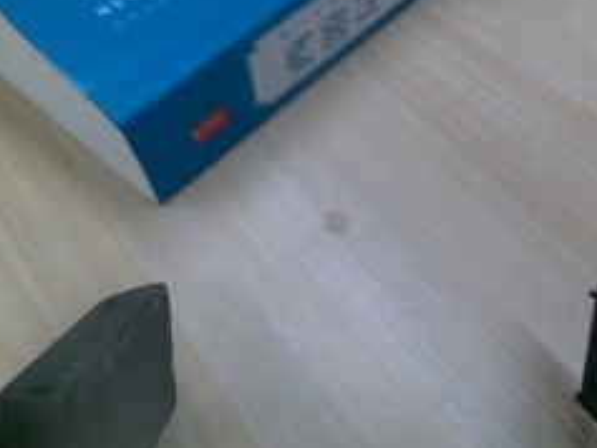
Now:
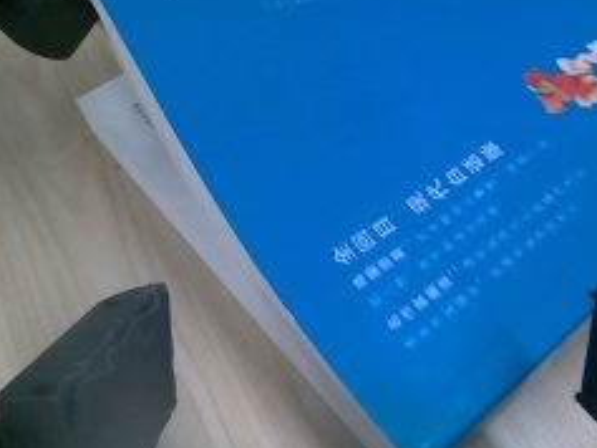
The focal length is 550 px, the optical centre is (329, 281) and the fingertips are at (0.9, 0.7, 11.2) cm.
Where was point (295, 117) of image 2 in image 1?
out of view
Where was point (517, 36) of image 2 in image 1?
out of view
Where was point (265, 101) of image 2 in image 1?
out of view
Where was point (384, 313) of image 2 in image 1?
[92, 3]
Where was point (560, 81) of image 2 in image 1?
out of view
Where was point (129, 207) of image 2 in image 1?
out of view
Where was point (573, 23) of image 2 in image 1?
out of view
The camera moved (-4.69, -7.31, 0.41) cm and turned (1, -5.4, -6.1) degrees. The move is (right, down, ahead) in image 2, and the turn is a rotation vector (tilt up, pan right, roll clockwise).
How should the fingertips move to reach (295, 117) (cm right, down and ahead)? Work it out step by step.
Match in image 1: out of view, so can't triangulate
Depth: about 13.6 cm
Right of the camera = (x - centre x) * depth / focal length = (295 - 329) * 13.6 / 550 = -0.8 cm
Down from the camera = (y - centre y) * depth / focal length = (117 - 281) * 13.6 / 550 = -4.1 cm
Offset = (right, down, depth) - fingertips = (-0.8, -4.1, 13.6) - (0.9, 0.7, 11.2) = (-1.7, -4.8, 2.4) cm
Would closing now pinch that exact spot? no
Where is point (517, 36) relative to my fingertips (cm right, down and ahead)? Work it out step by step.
Match in image 1: out of view, so can't triangulate
Depth: about 16.2 cm
Right of the camera = (x - centre x) * depth / focal length = (517 - 329) * 16.2 / 550 = 5.5 cm
Down from the camera = (y - centre y) * depth / focal length = (36 - 281) * 16.2 / 550 = -7.2 cm
Offset = (right, down, depth) - fingertips = (5.5, -7.2, 16.2) - (0.9, 0.7, 11.2) = (4.6, -7.9, 5.0) cm
Would closing now pinch that exact spot? no
